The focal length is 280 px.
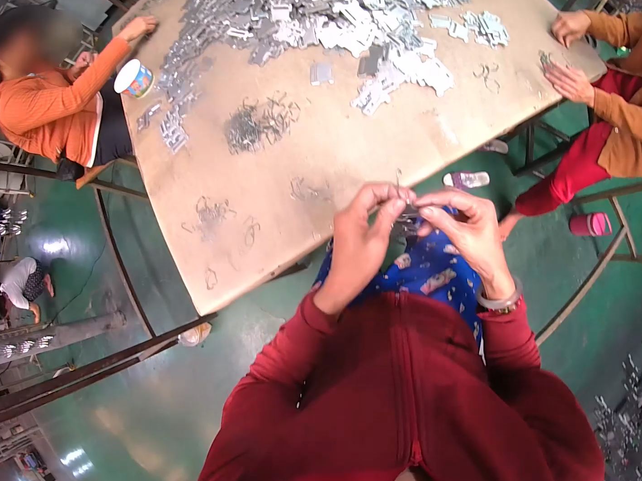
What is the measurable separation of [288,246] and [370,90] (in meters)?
0.31

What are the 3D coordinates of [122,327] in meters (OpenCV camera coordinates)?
(-1.335, 0.574, 1.444)

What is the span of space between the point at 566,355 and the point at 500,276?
5.315 feet

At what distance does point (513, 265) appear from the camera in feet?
3.54

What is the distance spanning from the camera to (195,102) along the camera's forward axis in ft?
1.66

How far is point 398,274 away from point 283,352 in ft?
0.99

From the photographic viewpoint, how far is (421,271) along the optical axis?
51.2cm

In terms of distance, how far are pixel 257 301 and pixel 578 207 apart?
1.74 m

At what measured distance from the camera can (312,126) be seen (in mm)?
461

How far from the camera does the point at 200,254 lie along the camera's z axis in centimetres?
49.3

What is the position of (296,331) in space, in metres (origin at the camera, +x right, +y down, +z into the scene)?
(-0.029, 0.111, 0.323)

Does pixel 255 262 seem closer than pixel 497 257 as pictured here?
No

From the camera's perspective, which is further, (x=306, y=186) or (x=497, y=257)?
(x=306, y=186)

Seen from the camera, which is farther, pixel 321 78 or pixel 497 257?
pixel 321 78

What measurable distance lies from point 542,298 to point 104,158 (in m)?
2.00

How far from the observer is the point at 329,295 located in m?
0.29

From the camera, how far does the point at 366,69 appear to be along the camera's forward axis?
1.437 ft

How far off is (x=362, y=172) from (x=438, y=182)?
2.807 ft

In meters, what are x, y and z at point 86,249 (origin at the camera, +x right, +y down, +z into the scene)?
(-1.791, 0.050, 1.560)

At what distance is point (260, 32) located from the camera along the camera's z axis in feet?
1.55

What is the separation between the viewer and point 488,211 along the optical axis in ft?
0.82
